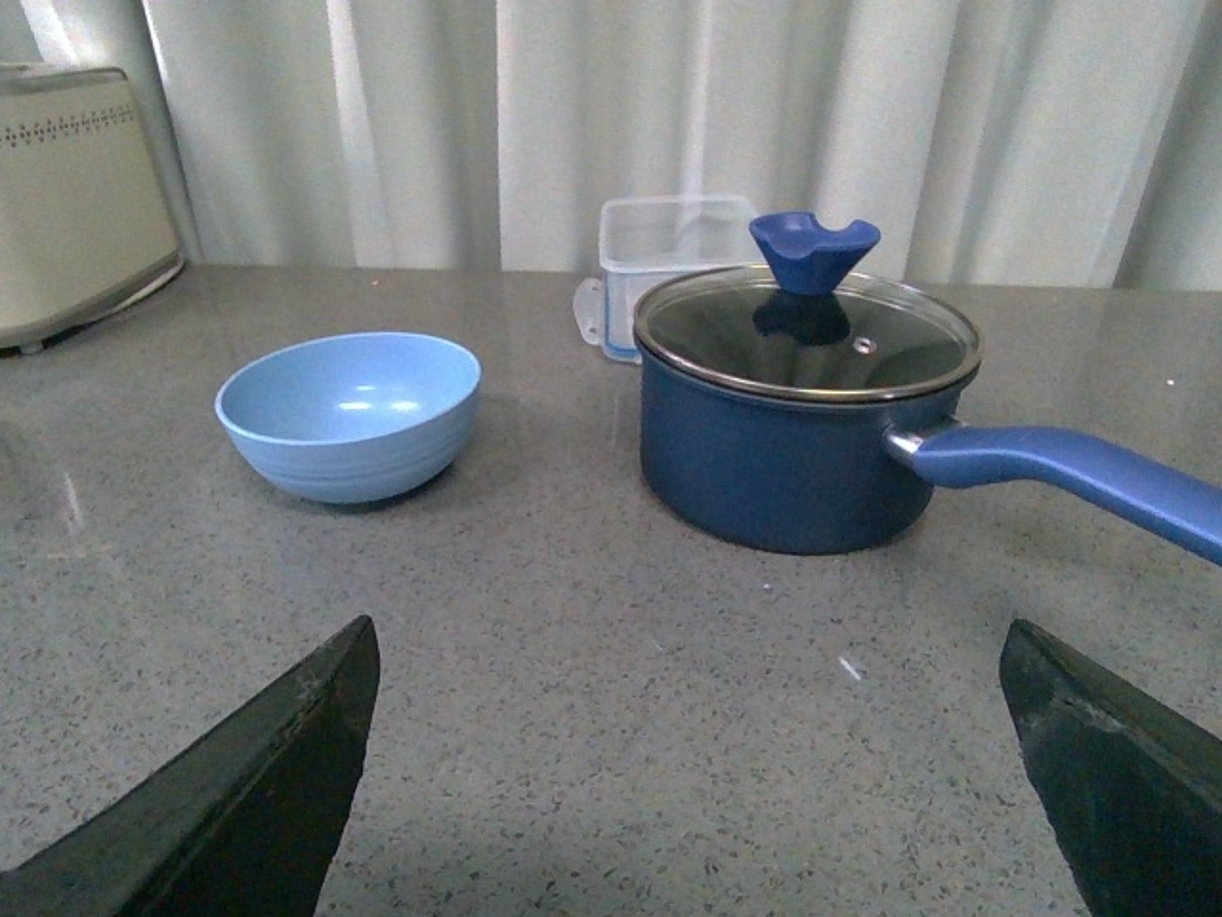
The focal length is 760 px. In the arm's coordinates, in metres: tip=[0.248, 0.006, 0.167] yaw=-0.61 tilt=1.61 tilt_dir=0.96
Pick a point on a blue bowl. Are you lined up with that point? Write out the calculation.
Blue bowl: at (350, 419)
Spot straight below the gripper: below the image
Offset right in the image: about -0.167 m
Offset up in the image: about 0.337 m
Image right, in the arm's axes = (cos(yaw), sin(yaw)) = (cos(-0.61), sin(-0.61)) = (0.820, -0.573)
Image up, in the arm's axes = (-sin(yaw), cos(yaw)) = (0.573, 0.820)
Move = offset right * image right + offset up * image up = -0.167 * (0.820, -0.573) + 0.337 * (0.573, 0.820) = (0.056, 0.372) m
Goal = tip + move = (0.248, 0.006) + (0.056, 0.372) = (0.304, 0.378) m
Distance to move = sqrt(0.056^2 + 0.372^2) = 0.376 m
Lined up (within 0.02 m)? 0.376 >= 0.02, so no
